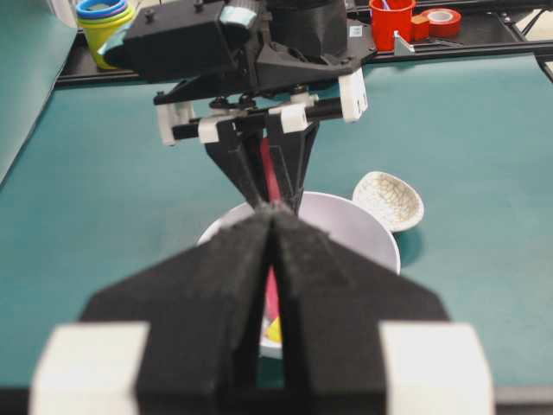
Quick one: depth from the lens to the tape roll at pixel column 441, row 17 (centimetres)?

about 78.5 cm

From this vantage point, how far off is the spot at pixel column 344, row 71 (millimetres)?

about 307 mm

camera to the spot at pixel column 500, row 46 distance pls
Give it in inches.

about 28.0 in

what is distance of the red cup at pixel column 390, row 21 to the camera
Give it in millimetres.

about 726 mm

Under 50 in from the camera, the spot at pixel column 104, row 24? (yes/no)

yes

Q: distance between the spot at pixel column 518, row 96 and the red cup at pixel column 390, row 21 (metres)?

about 0.195 m

